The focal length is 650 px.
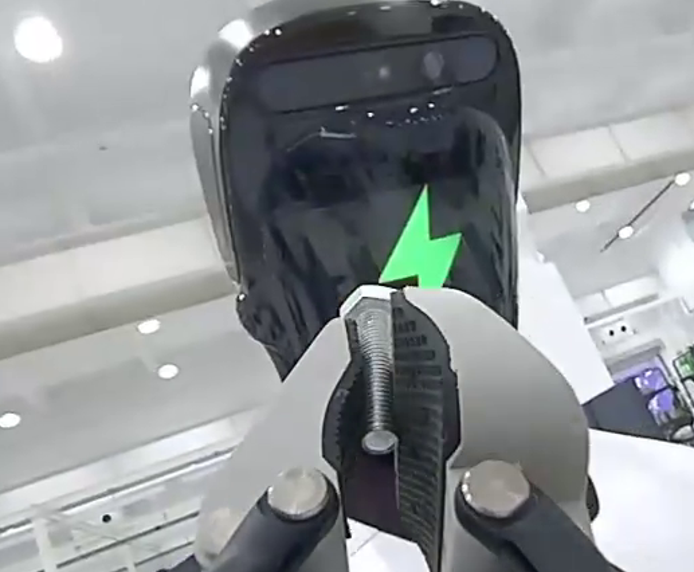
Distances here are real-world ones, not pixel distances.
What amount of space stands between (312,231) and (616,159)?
5.558m

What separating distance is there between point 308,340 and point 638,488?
170mm

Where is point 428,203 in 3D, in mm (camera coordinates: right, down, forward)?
(34, -36, 298)

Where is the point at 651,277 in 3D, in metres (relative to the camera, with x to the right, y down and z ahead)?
(2.929, -0.071, 6.068)

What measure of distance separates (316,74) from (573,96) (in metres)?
5.373

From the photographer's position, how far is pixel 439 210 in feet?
0.986

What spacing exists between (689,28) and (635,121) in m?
0.911

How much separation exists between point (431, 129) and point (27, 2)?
363.8 cm

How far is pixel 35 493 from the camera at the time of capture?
5.854 m

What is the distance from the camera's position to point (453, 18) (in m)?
0.284

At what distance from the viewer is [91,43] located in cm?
360.1

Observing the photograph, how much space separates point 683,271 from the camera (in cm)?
591.0

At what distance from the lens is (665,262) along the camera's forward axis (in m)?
6.029

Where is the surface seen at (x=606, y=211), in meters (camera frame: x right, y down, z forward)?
(2.398, -0.695, 5.981)

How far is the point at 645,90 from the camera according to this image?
211.49 inches

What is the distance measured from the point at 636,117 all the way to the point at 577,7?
1582 mm

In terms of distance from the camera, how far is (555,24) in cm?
442.5

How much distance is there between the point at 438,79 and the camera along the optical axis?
288 millimetres
